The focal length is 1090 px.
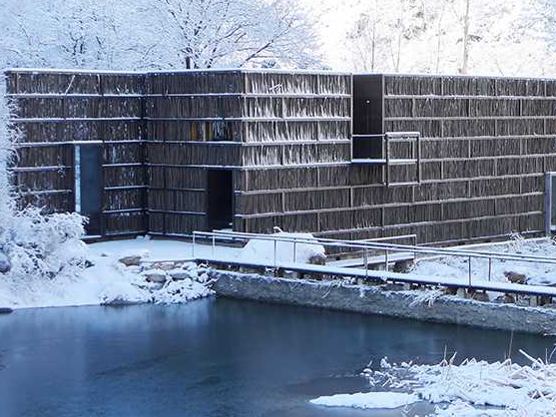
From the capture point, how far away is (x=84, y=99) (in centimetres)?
2482

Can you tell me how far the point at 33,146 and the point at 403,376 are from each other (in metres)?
11.7

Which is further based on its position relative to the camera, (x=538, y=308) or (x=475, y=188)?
(x=475, y=188)

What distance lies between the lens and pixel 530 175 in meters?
28.8

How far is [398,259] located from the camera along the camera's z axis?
2391cm

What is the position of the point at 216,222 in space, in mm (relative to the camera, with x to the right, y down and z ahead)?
(-1432, 335, 25498)

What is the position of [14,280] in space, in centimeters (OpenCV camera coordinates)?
(-503, 138, 2125)

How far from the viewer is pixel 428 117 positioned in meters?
26.3

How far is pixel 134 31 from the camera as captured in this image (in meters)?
38.2

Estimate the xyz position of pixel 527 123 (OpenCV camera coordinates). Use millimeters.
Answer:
(6562, -2244, 28453)

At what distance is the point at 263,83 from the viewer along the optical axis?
23.6m

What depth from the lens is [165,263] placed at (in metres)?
22.4

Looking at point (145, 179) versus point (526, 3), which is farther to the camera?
point (526, 3)

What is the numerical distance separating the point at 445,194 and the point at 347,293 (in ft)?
23.7

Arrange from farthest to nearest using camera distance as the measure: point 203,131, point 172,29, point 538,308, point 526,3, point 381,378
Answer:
point 526,3
point 172,29
point 203,131
point 538,308
point 381,378

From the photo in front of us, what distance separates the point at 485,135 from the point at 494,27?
3616 centimetres

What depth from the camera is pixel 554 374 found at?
14.2 metres

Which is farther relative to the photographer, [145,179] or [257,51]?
[257,51]

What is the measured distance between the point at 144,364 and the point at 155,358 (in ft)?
1.14

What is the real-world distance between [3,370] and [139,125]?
35.4 feet

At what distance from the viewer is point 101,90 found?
2514 cm

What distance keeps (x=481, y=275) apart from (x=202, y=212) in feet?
21.0

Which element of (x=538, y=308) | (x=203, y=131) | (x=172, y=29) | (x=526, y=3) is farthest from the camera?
(x=526, y=3)
